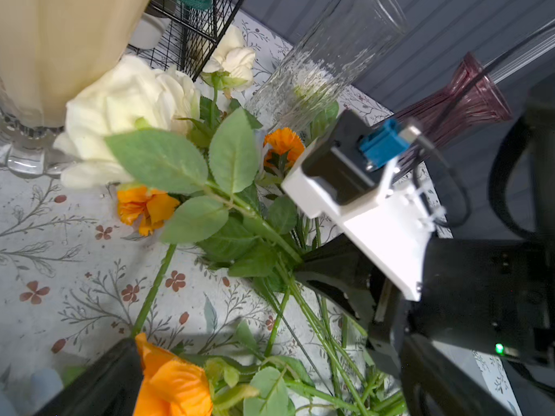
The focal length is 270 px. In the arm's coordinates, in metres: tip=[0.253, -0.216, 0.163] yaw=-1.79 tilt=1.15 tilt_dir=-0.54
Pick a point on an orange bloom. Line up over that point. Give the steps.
Orange bloom: pixel (174, 395)
Where the gripper would land: (178, 363)
Error right in the picture ≈ -0.001 m
Error up in the picture ≈ -0.014 m
Picture right, in the arm's axes = (cos(yaw), sin(yaw)) = (cos(-1.79), sin(-1.79)) = (-0.217, -0.976)
Picture up, in the arm's axes = (-sin(yaw), cos(yaw)) = (0.976, -0.217)
Move = error right × picture right + error up × picture up = -0.001 × (-0.217, -0.976) + (-0.014) × (0.976, -0.217) = (-0.013, 0.004) m
Goal = tip + move = (0.253, -0.216) + (-0.013, 0.004) = (0.240, -0.212) m
Length of the move = √((-0.013)² + 0.004²) = 0.014 m
Lined up already (within 0.02 m)? 0.014 < 0.02, so yes
